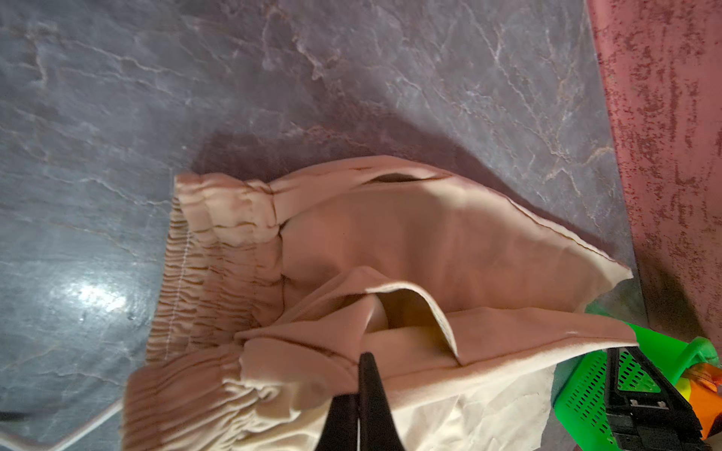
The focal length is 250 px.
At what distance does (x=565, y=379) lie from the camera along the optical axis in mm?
458

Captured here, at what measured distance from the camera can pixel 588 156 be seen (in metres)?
0.275

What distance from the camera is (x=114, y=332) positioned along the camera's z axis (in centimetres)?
13.7

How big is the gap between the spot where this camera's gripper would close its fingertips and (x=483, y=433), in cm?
33.4

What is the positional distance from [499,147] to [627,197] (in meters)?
0.276

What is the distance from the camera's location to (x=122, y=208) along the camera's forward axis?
123 millimetres

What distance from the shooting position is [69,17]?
99 mm

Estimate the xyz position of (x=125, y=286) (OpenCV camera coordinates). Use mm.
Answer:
(-123, 31, 133)

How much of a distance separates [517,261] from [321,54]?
255 mm

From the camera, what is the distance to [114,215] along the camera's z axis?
123 mm

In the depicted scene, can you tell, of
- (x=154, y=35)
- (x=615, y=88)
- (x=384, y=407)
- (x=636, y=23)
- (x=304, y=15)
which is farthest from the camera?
(x=615, y=88)

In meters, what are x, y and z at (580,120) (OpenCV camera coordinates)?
(0.219, -0.096, 0.251)

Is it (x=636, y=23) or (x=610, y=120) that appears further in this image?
(x=610, y=120)

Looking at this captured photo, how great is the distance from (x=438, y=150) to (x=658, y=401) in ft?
1.174

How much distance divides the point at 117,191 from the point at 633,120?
0.463m

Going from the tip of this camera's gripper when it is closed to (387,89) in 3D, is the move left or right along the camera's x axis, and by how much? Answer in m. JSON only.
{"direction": "right", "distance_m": 0.019}

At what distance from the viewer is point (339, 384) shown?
9.9 centimetres

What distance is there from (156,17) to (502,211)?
253 millimetres

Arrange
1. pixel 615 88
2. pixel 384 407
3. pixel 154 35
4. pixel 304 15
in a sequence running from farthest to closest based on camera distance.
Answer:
pixel 615 88, pixel 304 15, pixel 154 35, pixel 384 407

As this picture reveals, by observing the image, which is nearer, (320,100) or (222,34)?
(222,34)

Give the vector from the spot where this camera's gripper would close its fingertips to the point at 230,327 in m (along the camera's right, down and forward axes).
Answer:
(-0.071, 0.004, 0.050)

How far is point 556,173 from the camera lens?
0.854 ft

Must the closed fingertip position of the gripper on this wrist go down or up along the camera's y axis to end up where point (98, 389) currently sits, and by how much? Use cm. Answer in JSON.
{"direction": "down", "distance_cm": 3.7}

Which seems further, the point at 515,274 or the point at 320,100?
the point at 515,274

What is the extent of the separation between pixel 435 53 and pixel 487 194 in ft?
0.348

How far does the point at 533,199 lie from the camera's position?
25.7 centimetres

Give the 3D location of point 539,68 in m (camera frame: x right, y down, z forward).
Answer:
(0.149, -0.119, 0.208)
